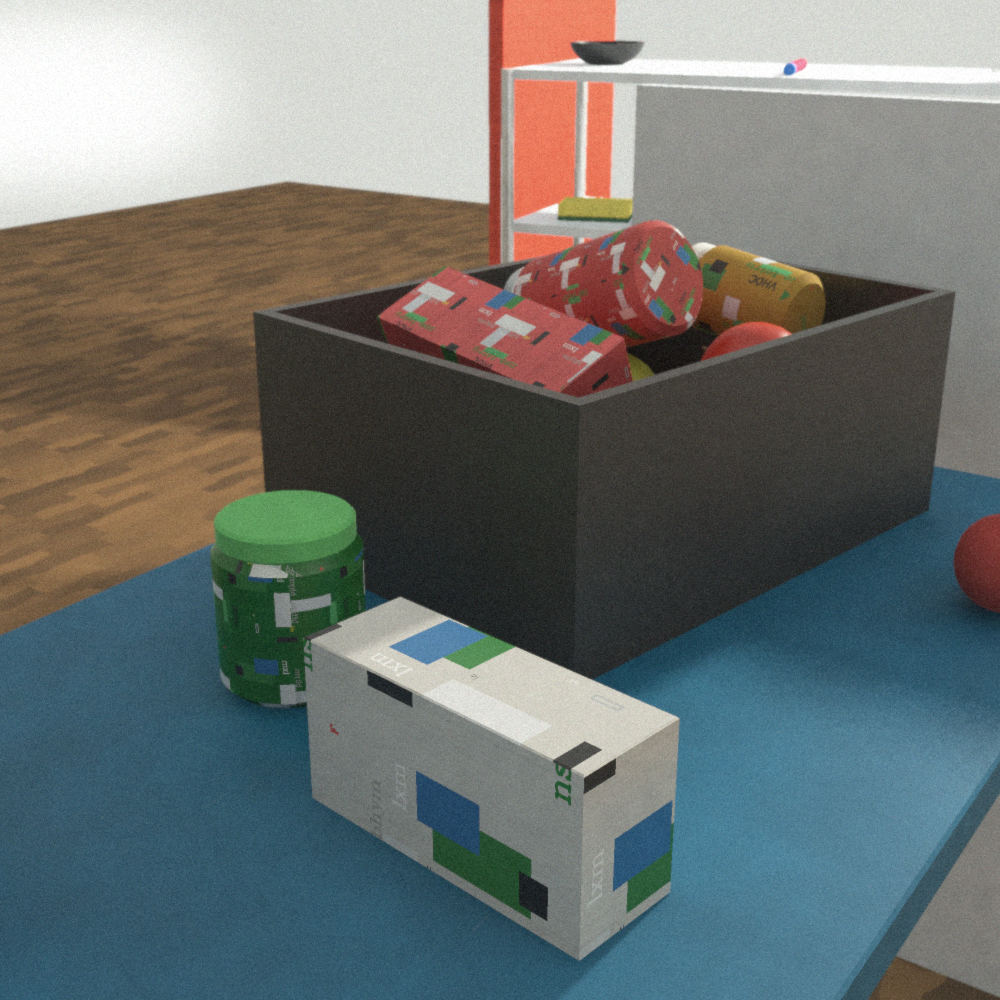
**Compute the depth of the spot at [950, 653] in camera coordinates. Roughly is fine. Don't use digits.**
Eighty-two centimetres

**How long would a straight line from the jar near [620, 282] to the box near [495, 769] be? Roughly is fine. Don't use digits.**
Forty-five centimetres

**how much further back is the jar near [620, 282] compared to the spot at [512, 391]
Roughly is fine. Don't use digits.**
Eighteen centimetres

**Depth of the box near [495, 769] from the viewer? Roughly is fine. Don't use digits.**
Fifty-seven centimetres

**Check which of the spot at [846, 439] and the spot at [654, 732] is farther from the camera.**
The spot at [846, 439]

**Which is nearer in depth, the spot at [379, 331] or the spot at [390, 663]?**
The spot at [390, 663]

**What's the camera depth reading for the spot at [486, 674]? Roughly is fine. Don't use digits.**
Sixty-one centimetres

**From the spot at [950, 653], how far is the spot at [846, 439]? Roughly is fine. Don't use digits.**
Seventeen centimetres

